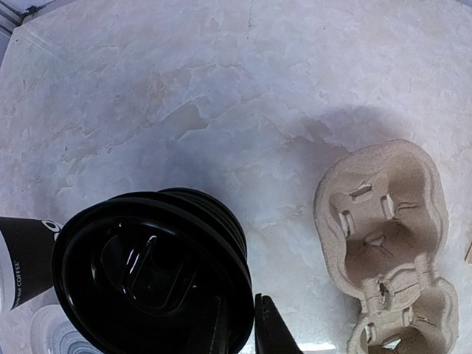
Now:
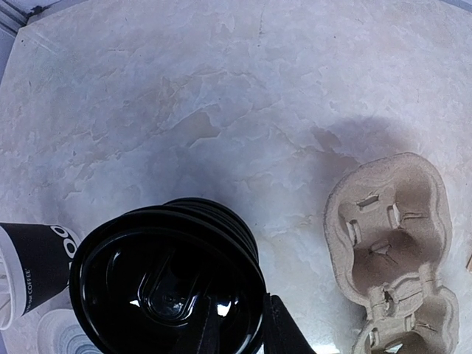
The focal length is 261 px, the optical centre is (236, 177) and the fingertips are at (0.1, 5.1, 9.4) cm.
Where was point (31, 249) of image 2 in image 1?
[21, 242]
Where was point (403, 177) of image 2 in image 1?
[396, 165]
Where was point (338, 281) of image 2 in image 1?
[330, 272]
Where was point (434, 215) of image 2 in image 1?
[428, 204]
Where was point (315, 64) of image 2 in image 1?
[304, 55]
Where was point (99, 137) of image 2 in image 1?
[90, 132]
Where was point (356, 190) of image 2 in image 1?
[347, 179]
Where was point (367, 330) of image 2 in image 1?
[362, 324]
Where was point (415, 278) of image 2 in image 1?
[411, 269]
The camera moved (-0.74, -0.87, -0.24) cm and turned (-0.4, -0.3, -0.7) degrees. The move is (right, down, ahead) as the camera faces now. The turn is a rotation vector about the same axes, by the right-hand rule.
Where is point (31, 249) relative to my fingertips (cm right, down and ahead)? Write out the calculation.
Same point in image 1: (21, 242)
Lens distortion: too large to triangulate
Depth by eye ≈ 15.4 cm
Right of the camera ≈ -16.1 cm
Down from the camera ≈ 5.6 cm
Offset = (right, down, depth) - fingertips = (-16.1, 5.6, 15.4) - (0.1, 5.1, 9.4) = (-16.2, 0.5, 6.0) cm
Between the fingers? no
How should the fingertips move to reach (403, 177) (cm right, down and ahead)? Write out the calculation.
Same point in image 1: (396, 165)
Lens distortion: too large to triangulate
Depth by eye ≈ 17.7 cm
Right of the camera ≈ 13.2 cm
Down from the camera ≈ 0.0 cm
Offset = (right, down, depth) - fingertips = (13.2, 0.0, 17.7) - (0.1, 5.1, 9.4) = (13.1, -5.1, 8.3) cm
Between the fingers? no
